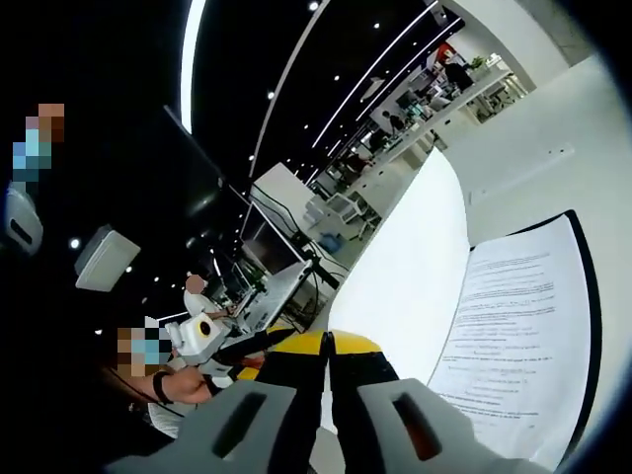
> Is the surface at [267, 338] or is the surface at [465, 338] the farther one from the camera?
the surface at [267, 338]
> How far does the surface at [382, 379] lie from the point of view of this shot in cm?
approximately 6.2 centimeters
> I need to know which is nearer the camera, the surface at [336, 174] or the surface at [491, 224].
the surface at [491, 224]
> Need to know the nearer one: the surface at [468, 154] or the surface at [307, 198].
the surface at [468, 154]
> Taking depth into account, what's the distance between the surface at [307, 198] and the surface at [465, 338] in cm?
approximately 468.6 centimeters
